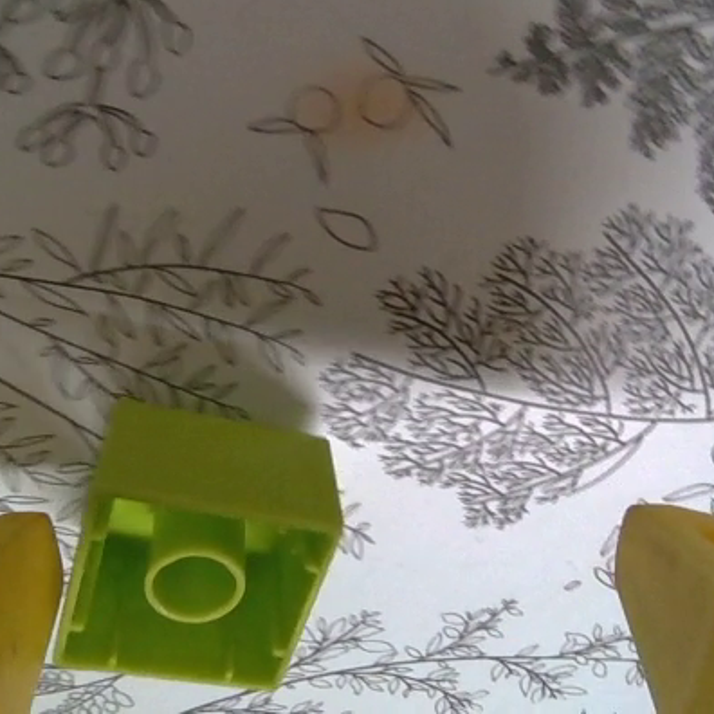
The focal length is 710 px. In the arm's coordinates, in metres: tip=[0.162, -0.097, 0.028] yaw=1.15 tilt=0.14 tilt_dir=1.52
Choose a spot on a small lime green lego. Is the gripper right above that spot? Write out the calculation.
Small lime green lego: at (202, 543)
Going straight down, the gripper lands at: (337, 533)
Offset right in the image ~ -0.018 m
Offset up in the image ~ 0.001 m
Image right, in the arm's axes = (cos(yaw), sin(yaw)) = (cos(1.15), sin(1.15)) = (0.408, 0.913)
Image up, in the arm's axes = (-sin(yaw), cos(yaw)) = (-0.913, 0.408)
Move = offset right * image right + offset up * image up = -0.018 * (0.408, 0.913) + 0.001 * (-0.913, 0.408) = (-0.008, -0.016) m
Goal = tip + move = (0.162, -0.097) + (-0.008, -0.016) = (0.154, -0.113) m
Distance to move = sqrt((-0.008)**2 + (-0.016)**2) = 0.018 m
Lined up (within 0.02 m)? 0.018 < 0.02, so yes
